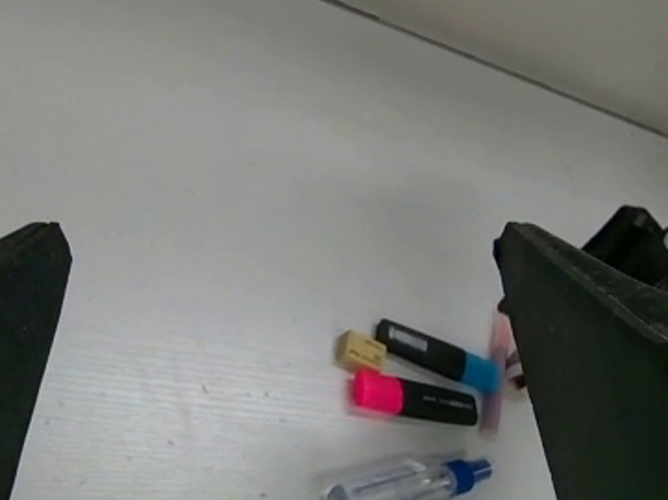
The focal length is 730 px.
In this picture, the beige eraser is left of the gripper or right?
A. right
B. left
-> A
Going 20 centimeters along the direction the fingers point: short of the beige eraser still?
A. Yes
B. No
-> B
